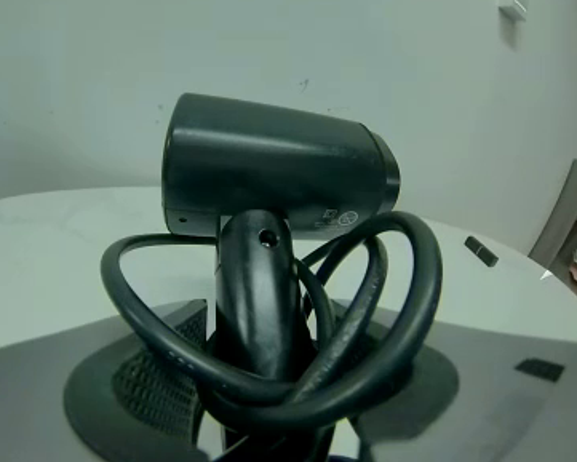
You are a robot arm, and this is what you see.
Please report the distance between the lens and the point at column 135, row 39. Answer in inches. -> ~9.9 inches
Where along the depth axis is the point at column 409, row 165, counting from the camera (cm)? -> ~50.9 centimeters
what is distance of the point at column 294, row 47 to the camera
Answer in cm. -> ~32.2 centimeters
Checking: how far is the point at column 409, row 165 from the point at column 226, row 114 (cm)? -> ~51.9 centimeters
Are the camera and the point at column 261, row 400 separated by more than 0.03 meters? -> yes
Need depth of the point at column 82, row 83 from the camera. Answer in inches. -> ~10.3 inches
